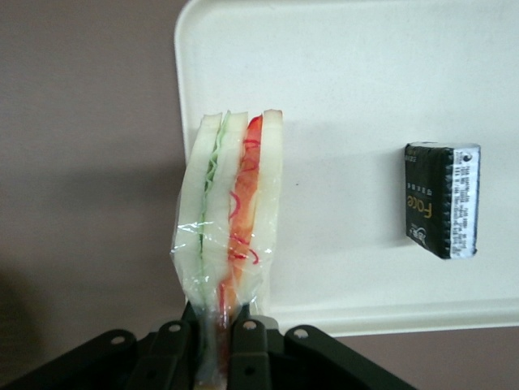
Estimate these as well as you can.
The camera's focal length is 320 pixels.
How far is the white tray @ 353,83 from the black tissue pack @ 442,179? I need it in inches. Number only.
3.7
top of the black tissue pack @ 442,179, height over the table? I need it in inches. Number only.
2.2
